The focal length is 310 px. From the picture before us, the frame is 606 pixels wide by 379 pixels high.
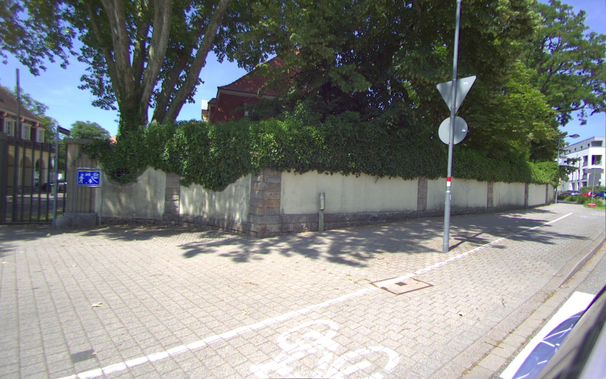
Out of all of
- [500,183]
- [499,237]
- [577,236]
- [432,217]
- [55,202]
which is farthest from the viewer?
[500,183]

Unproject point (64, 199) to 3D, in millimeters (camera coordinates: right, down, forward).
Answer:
(-8127, 453, 10859)

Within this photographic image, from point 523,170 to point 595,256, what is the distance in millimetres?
12400

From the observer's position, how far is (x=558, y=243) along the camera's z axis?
25.0ft

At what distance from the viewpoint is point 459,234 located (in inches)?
333

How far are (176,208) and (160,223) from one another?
81cm

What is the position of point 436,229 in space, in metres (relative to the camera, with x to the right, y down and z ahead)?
(4.03, 1.24, 9.21)

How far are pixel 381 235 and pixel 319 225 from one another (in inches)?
69.2

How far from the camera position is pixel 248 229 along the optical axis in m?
8.54

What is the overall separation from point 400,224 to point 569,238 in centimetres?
429

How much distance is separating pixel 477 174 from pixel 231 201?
425 inches

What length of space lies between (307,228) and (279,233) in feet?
3.08

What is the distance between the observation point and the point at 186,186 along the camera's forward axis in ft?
34.4

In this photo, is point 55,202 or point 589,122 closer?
point 55,202

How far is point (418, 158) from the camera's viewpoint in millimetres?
11038

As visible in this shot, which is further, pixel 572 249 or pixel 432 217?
pixel 432 217

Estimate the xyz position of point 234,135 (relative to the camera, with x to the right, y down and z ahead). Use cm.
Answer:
(-185, -138, 891)

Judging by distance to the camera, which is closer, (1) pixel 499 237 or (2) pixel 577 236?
(1) pixel 499 237

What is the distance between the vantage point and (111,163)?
1086 cm

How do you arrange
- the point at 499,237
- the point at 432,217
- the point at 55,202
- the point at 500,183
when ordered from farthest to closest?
the point at 500,183
the point at 432,217
the point at 55,202
the point at 499,237

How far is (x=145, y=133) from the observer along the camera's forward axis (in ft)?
36.2

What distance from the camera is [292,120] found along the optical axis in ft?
28.3

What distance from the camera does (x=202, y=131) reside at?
9834 mm
